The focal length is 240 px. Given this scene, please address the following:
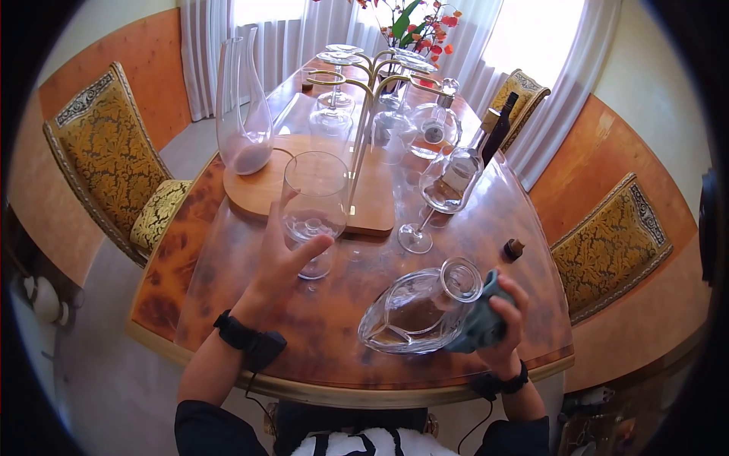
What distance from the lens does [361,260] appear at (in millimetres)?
430

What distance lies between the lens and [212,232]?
0.409 m

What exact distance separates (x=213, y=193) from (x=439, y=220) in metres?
0.523

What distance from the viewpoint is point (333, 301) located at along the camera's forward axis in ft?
1.225

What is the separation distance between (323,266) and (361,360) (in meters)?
0.176

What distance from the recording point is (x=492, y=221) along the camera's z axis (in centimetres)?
56.0

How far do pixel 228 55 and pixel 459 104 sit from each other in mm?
2091

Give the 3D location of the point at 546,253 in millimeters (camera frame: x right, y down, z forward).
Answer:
(543, 77, 528)

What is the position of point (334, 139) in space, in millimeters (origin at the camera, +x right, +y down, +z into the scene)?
(-69, -225, 566)

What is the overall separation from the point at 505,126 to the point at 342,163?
501 mm

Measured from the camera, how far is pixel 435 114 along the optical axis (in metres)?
0.570

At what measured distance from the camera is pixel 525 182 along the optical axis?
2.001 metres

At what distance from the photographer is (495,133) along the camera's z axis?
0.592 m

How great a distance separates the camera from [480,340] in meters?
0.225

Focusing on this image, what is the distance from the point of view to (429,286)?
0.807 ft

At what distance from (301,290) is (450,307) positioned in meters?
0.246

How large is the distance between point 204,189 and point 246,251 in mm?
209

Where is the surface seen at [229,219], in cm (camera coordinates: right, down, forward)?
(-29.3, -1.7, 46.0)
